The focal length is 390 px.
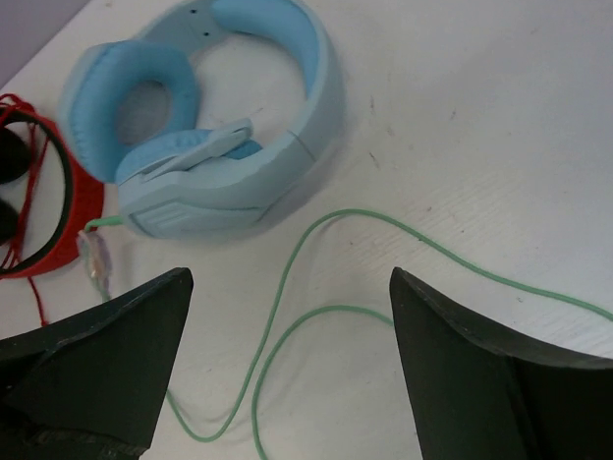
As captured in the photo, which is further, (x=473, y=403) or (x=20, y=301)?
(x=20, y=301)

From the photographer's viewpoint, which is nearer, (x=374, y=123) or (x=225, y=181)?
(x=225, y=181)

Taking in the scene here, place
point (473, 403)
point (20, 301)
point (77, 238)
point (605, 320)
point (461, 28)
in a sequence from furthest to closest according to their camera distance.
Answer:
1. point (20, 301)
2. point (77, 238)
3. point (461, 28)
4. point (605, 320)
5. point (473, 403)

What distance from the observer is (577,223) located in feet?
0.803

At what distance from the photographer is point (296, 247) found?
0.305 metres

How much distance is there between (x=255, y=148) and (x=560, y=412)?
0.222m

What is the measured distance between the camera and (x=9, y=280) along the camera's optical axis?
407 mm

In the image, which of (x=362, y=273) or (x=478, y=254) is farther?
(x=362, y=273)

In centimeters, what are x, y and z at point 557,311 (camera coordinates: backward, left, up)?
(-24.2, -16.1, -5.2)

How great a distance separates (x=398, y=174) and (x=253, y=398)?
207 millimetres

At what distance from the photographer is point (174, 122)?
0.321 metres

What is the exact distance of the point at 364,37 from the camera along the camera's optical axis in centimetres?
30.6

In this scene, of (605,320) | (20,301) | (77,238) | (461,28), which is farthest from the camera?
(20,301)

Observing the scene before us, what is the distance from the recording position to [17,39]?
0.410 m

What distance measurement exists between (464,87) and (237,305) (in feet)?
0.788

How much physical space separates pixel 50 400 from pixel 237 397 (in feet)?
0.863

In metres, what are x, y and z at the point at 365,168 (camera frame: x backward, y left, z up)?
(-0.294, -0.045, 0.047)

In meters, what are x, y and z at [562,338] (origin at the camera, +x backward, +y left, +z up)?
(-0.240, -0.162, -0.069)

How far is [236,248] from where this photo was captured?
322mm

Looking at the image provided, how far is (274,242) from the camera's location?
31.2 centimetres

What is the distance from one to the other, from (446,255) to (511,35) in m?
0.161

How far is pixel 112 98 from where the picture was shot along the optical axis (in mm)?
267

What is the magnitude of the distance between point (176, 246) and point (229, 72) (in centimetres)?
16.2
